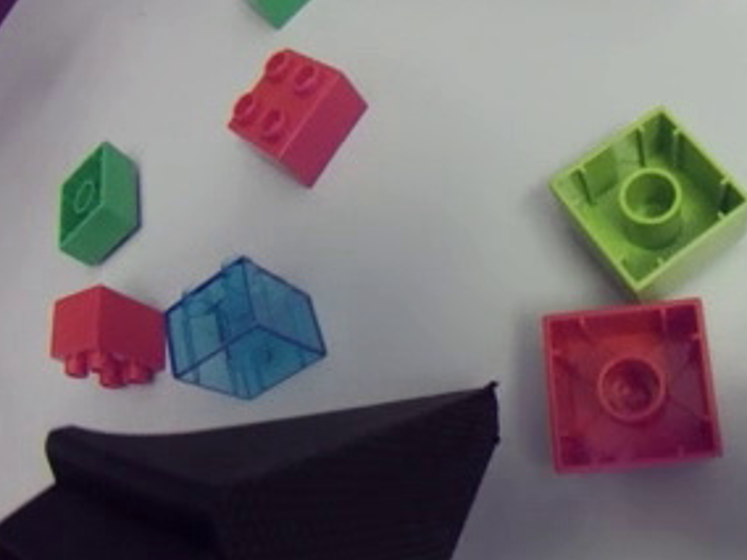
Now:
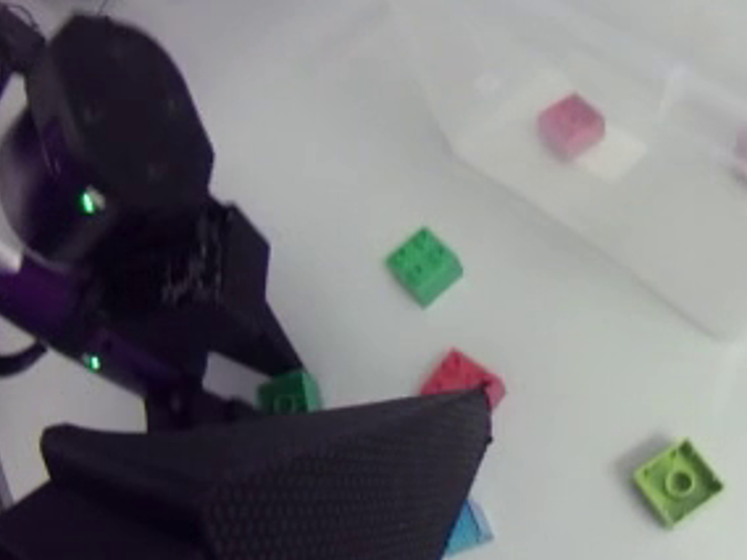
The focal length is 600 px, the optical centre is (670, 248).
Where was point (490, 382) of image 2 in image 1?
[327, 82]
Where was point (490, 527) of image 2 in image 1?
[317, 333]
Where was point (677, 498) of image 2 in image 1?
[648, 239]
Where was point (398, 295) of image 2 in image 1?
[245, 21]
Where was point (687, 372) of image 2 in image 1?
[669, 38]
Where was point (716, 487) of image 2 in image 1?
[729, 211]
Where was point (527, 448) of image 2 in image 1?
[389, 189]
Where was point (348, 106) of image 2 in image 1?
out of view
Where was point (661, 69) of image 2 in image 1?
out of view
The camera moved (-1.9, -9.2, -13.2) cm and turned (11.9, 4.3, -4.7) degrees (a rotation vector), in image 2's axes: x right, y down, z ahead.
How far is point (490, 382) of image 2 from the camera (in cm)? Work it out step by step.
Same point in image 1: (327, 82)
Lens distortion: too large to triangulate
Depth by eye ≈ 28.0 cm
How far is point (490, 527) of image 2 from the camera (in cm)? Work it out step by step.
Same point in image 1: (317, 333)
Lens distortion: too large to triangulate
Depth by eye ≈ 25.4 cm
